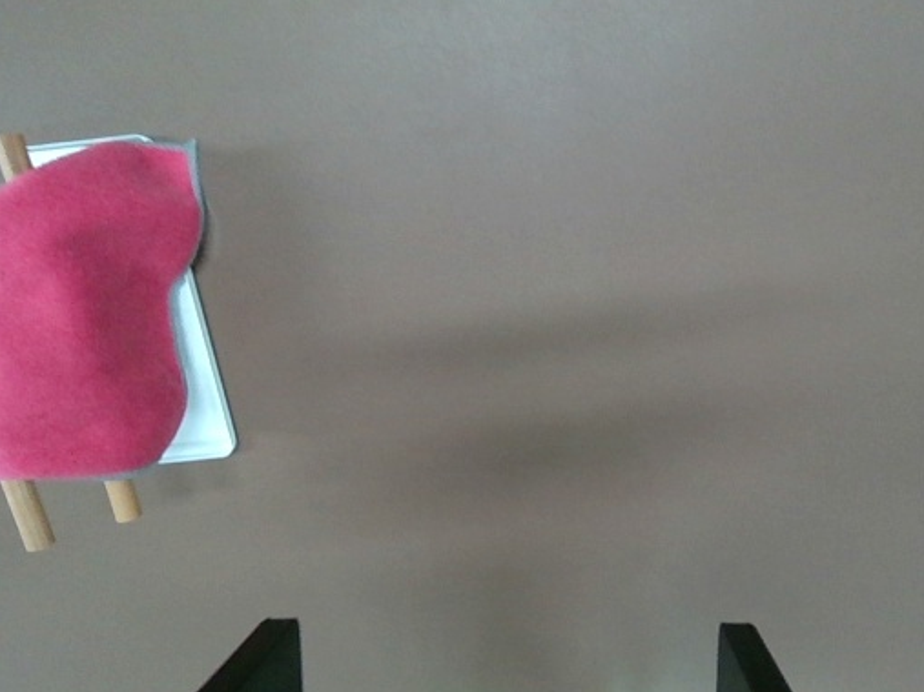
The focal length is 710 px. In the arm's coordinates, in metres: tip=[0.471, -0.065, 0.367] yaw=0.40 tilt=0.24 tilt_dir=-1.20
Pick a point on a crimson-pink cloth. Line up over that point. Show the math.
Crimson-pink cloth: pixel (84, 243)
Where the gripper would land: (546, 290)
Offset right in the picture ≈ -0.268 m
Offset up in the picture ≈ 0.052 m
Picture right, in the arm's axes = (cos(yaw), sin(yaw)) = (cos(0.40), sin(0.40)) = (0.921, 0.389)
Picture up, in the arm's axes = (-sin(yaw), cos(yaw)) = (-0.389, 0.921)
Move = offset right × picture right + offset up × picture up = -0.268 × (0.921, 0.389) + 0.052 × (-0.389, 0.921) = (-0.267, -0.056) m
Goal = tip + move = (0.471, -0.065) + (-0.267, -0.056) = (0.204, -0.121) m
Distance to move = √((-0.267)² + (-0.056)²) = 0.273 m
Already lined up (within 0.02 m)? 0.273 ≥ 0.02, so no
